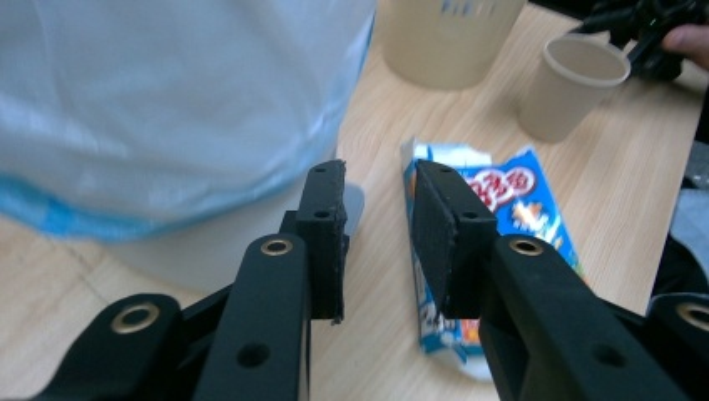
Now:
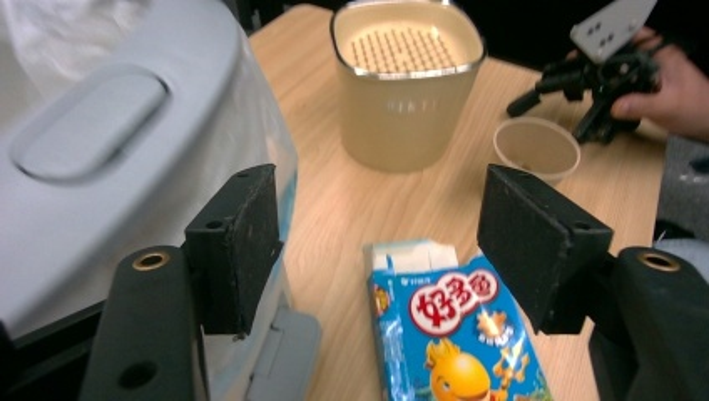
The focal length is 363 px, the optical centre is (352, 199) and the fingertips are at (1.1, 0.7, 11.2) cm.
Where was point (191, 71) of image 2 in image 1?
out of view
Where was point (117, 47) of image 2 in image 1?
out of view
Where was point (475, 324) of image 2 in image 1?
[511, 213]
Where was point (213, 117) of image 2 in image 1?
out of view
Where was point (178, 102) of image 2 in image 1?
out of view
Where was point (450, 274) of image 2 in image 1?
[488, 171]
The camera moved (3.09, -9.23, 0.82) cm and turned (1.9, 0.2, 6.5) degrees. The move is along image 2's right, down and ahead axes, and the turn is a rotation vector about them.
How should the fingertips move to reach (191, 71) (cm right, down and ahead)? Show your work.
In image 1: out of view, so can't triangulate
Depth by eye ≈ 10.6 cm
Right of the camera = (x - centre x) · depth / focal length = (191 - 352) · 10.6 / 363 = -4.7 cm
Down from the camera = (y - centre y) · depth / focal length = (71 - 199) · 10.6 / 363 = -3.7 cm
From the fingertips = (right, down, depth) - fingertips = (-4.7, -3.7, 10.6) - (1.1, 0.7, 11.2) = (-5.8, -4.4, -0.6) cm
If I closed now, would that point be between the fingertips? no
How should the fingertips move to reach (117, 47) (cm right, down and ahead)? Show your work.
In image 1: out of view, so can't triangulate
Depth by eye ≈ 10.8 cm
Right of the camera = (x - centre x) · depth / focal length = (117 - 352) · 10.8 / 363 = -7.0 cm
Down from the camera = (y - centre y) · depth / focal length = (47 - 199) · 10.8 / 363 = -4.5 cm
From the fingertips = (right, down, depth) - fingertips = (-7.0, -4.5, 10.8) - (1.1, 0.7, 11.2) = (-8.1, -5.2, -0.4) cm
If I closed now, would that point be between the fingertips? no
